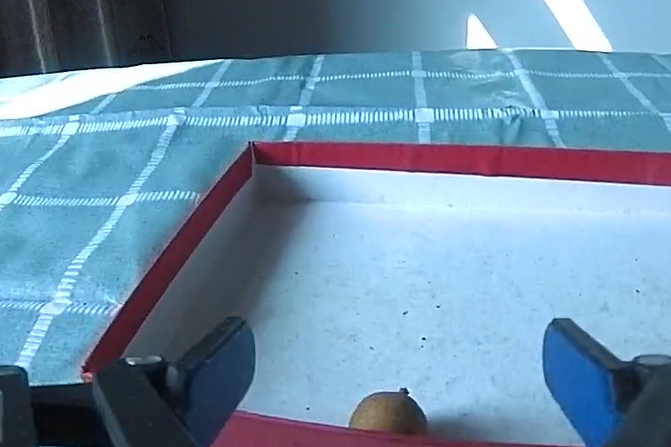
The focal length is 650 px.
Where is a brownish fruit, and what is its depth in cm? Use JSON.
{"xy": [386, 411], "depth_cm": 18.6}
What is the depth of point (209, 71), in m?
0.570
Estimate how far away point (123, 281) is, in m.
0.287
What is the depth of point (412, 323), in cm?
26.3
